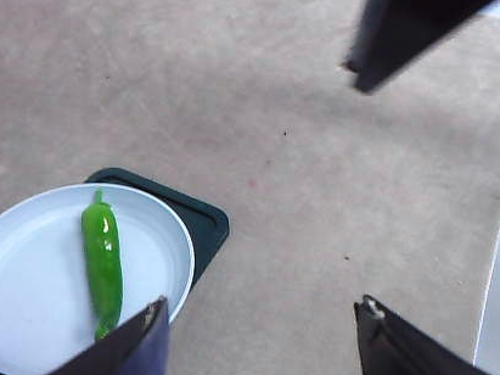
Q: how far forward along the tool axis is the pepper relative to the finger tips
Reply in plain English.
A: About 0.363 metres.
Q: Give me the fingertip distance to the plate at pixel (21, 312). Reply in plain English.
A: 0.413 metres, roughly.
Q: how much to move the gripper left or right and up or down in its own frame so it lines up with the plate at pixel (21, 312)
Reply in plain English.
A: Go 0.209 metres left and 0.181 metres down.
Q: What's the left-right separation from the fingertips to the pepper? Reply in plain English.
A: 0.152 metres left, more or less.
